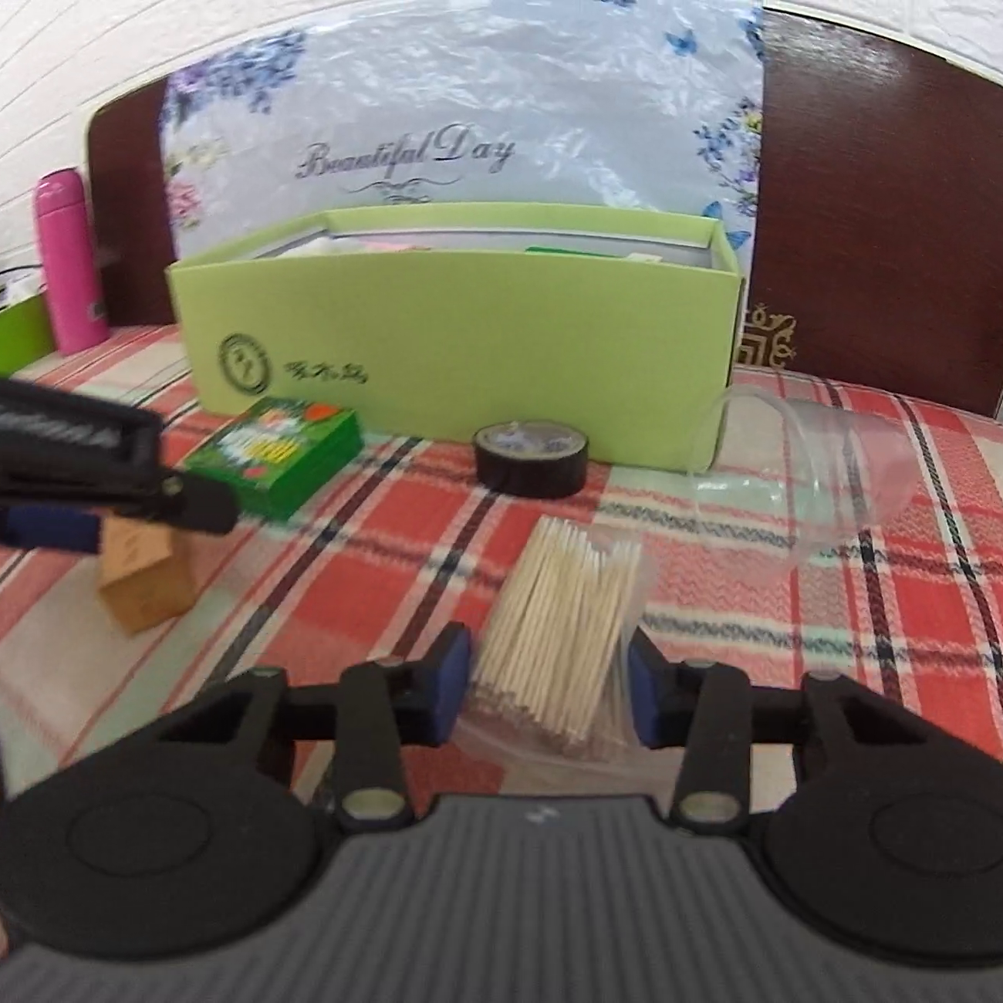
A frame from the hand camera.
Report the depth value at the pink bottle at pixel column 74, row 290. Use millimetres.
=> It's about 406 millimetres away.
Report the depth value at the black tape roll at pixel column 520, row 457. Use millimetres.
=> It's about 220 millimetres away.
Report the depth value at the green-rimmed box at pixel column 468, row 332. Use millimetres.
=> It's about 223 millimetres away.
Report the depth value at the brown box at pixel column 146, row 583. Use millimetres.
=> It's about 156 millimetres away.
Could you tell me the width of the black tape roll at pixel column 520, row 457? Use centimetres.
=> About 4.4 centimetres, judging by the image.
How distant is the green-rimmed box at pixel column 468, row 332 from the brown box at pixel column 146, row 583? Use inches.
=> It's about 6.1 inches.
